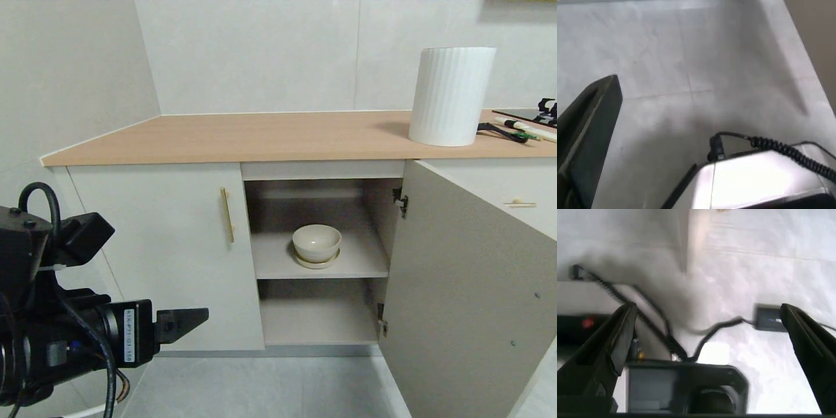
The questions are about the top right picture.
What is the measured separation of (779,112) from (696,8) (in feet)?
1.179

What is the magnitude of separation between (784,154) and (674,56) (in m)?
0.399

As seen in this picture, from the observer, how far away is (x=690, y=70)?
0.844m

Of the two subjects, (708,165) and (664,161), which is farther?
(664,161)

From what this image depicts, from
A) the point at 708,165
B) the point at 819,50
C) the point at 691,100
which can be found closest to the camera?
the point at 708,165

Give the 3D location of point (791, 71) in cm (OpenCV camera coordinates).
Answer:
(26.6, -9.2, 89.9)

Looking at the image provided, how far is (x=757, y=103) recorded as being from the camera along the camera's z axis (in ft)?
2.812

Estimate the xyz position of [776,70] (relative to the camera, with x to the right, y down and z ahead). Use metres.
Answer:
(0.221, -0.093, 0.890)

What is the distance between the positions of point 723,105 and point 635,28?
298 mm

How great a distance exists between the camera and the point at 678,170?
77.6 cm

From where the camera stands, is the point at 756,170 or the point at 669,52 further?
the point at 669,52

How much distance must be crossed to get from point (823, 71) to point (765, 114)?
20.3cm

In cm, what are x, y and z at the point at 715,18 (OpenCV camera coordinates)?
(5.2, -23.5, 89.0)

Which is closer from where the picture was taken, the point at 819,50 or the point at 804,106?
the point at 819,50

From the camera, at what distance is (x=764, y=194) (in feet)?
1.869

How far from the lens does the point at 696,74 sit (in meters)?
0.844

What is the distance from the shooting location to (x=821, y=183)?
0.596 metres

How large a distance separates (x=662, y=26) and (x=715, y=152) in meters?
0.403

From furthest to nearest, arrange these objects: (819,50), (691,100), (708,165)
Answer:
(691,100) → (819,50) → (708,165)

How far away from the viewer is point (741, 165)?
22.65 inches

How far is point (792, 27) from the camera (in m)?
0.931

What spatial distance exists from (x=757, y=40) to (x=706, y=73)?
0.594 ft

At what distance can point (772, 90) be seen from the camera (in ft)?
2.868
